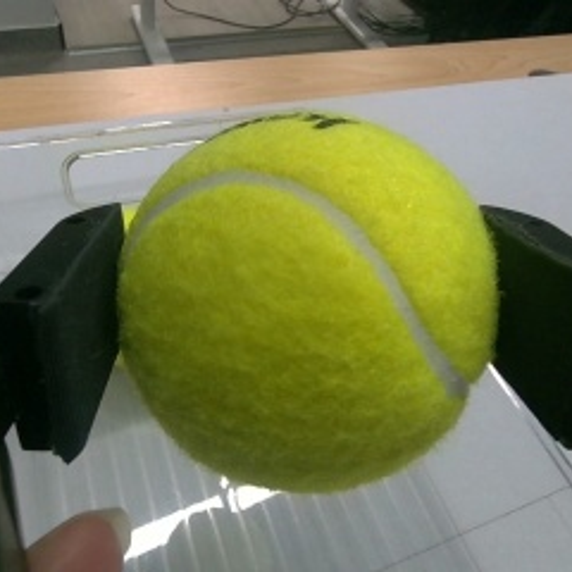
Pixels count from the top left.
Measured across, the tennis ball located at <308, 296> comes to 0.068 meters.
